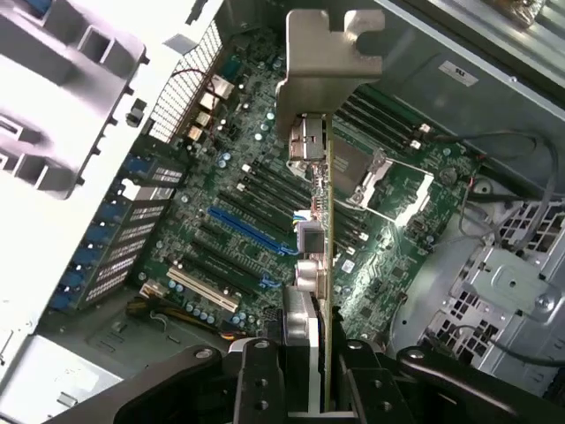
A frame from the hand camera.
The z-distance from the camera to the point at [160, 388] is 3.3 in.
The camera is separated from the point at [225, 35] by 13.0 in.
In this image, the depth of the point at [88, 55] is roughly 14.3 in.
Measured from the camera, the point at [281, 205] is 15.3 in away.
